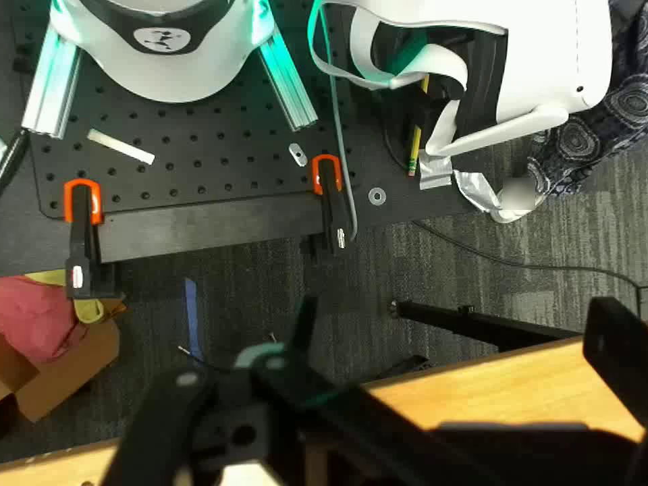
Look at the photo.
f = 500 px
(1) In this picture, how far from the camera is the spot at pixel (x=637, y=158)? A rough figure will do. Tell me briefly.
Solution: 1.5 m.
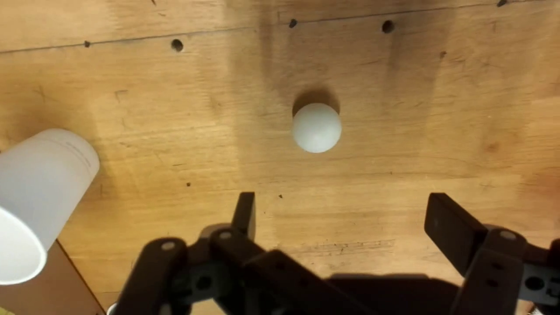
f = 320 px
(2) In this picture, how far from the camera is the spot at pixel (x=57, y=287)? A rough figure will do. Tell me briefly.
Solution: 0.4 m.
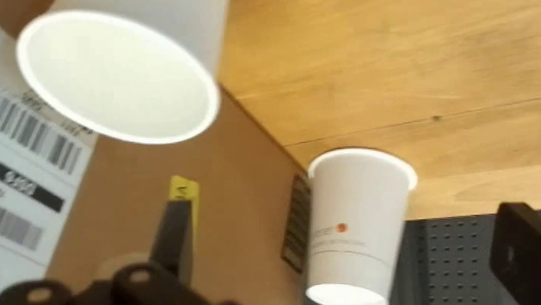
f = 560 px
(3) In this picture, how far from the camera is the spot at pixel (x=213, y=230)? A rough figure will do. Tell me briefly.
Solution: 0.4 m.
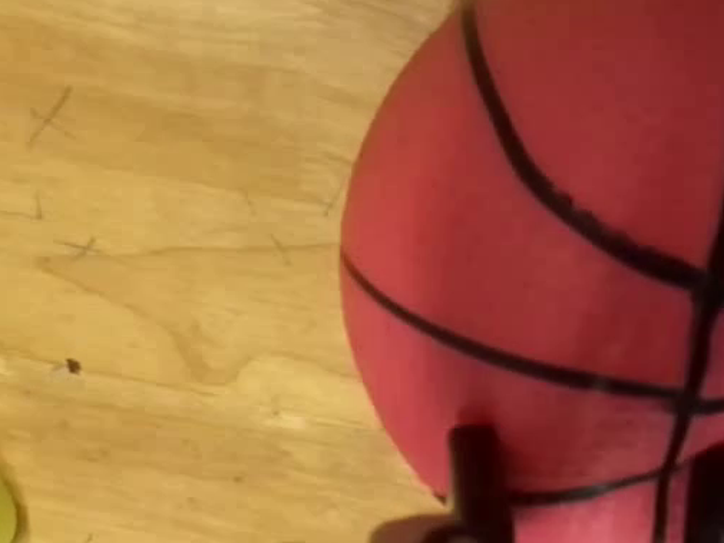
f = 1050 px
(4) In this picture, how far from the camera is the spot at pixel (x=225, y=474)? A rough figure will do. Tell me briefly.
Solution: 0.3 m.
